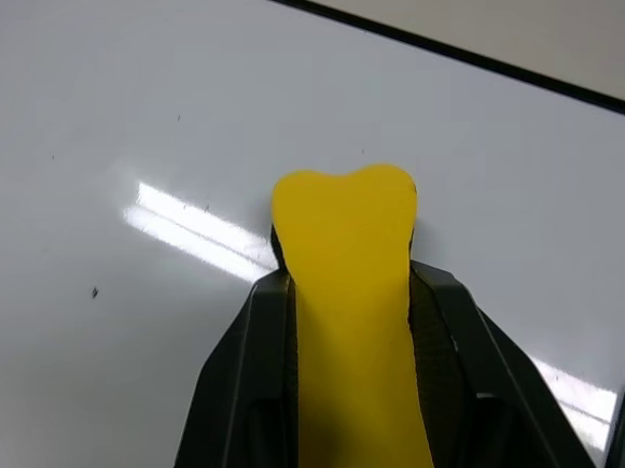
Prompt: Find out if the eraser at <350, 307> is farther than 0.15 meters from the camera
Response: no

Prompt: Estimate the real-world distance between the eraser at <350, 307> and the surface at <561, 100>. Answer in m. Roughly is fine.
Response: roughly 0.10 meters

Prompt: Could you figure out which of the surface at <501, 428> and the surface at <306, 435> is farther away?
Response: the surface at <306, 435>

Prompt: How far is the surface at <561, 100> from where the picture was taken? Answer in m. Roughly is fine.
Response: roughly 0.13 meters

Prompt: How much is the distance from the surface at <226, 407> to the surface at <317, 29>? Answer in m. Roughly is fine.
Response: roughly 0.13 meters

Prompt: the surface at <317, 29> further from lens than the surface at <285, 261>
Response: yes

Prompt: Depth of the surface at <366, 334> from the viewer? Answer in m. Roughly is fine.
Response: roughly 0.09 meters

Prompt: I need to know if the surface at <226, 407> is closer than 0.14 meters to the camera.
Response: yes

